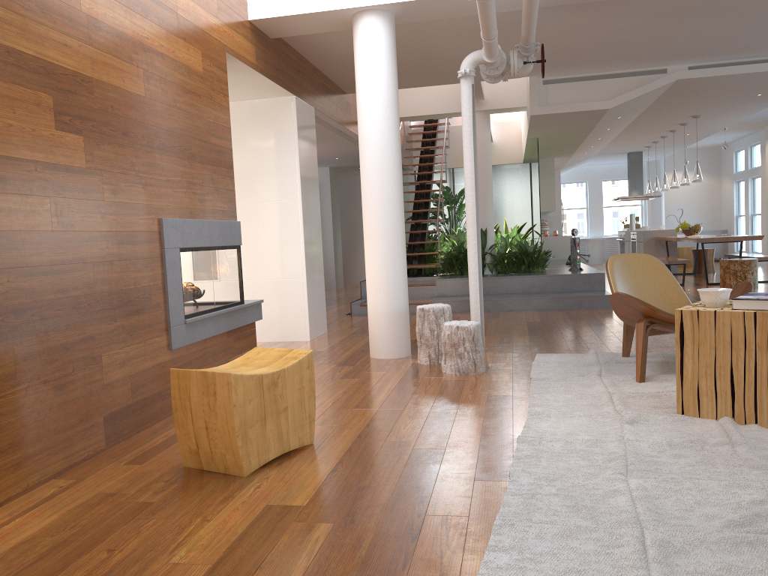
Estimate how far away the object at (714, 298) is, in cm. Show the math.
Edge pixels: (697, 290), (731, 290)
True span ≈ 16.5 cm
Span in the image = 731 - 697 = 34 px
Focal length ≈ 670 px
Distance from the camera = focal length · true span / span in the image = 670 · 16.5 / 34 = 325.1 cm
